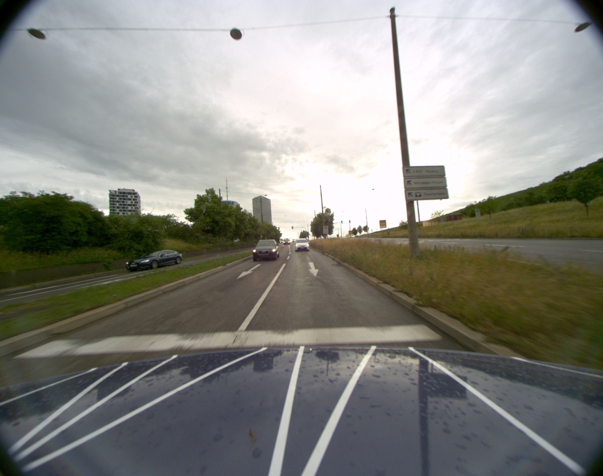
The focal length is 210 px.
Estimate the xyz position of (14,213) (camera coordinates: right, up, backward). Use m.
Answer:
(-17.16, 1.60, -12.61)

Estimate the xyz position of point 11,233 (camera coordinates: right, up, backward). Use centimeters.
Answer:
(-1733, 44, -1263)

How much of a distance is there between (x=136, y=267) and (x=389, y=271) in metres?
16.5

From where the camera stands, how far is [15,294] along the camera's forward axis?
33.0 feet

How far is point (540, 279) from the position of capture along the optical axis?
15.1ft

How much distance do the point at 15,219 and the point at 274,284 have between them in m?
17.2

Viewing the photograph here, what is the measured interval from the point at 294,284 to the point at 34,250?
17.6 meters

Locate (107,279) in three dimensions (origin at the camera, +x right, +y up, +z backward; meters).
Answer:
(-11.48, -2.30, -12.46)

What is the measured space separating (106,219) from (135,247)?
374cm

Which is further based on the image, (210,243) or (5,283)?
(210,243)

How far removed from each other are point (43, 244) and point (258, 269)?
14.1 meters

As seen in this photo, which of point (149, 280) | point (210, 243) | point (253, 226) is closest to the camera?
point (149, 280)

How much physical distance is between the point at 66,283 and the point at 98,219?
275 inches

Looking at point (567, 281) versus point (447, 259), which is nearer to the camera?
point (567, 281)

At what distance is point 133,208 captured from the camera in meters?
20.4

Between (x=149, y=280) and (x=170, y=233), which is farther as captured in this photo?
(x=170, y=233)

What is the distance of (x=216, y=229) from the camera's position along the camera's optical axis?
36064mm

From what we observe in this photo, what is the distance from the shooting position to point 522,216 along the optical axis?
36219 mm

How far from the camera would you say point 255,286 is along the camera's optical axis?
25.3ft

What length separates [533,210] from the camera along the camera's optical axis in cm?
3929

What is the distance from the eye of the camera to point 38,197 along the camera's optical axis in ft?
45.3

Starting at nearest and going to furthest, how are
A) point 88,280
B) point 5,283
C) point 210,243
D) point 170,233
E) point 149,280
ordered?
point 149,280, point 5,283, point 88,280, point 170,233, point 210,243

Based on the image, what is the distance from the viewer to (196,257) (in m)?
26.6
